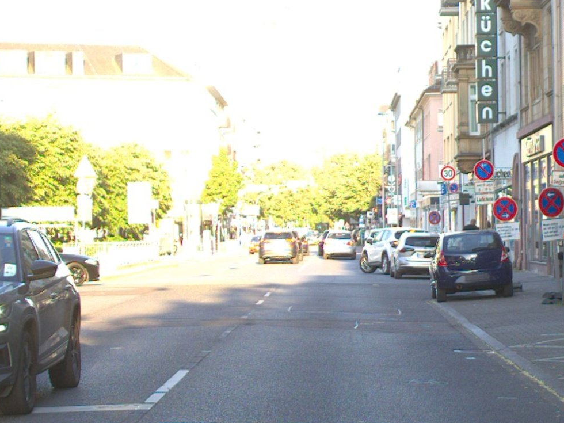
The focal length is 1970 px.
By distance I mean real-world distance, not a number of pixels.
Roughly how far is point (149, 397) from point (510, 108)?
54.7m

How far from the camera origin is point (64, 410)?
16.9m

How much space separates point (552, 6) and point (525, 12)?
3.30m

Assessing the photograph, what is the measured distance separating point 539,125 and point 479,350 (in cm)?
4054

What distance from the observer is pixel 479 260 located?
42.4 metres

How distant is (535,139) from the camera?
2686 inches

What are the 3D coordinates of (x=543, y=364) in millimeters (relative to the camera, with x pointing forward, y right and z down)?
(22522, 3005, 1747)

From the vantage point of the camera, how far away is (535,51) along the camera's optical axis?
68299 millimetres

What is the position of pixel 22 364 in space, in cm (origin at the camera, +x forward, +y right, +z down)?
(1656, -216, 127)

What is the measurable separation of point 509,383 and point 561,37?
130 ft

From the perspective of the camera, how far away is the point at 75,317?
18.3 m

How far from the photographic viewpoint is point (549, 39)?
204ft

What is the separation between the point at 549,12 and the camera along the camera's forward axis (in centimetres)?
5900

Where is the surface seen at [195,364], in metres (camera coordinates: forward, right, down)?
(21.83, -0.96, 1.68)

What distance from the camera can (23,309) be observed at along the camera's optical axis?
16826mm

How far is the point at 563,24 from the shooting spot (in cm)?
5832
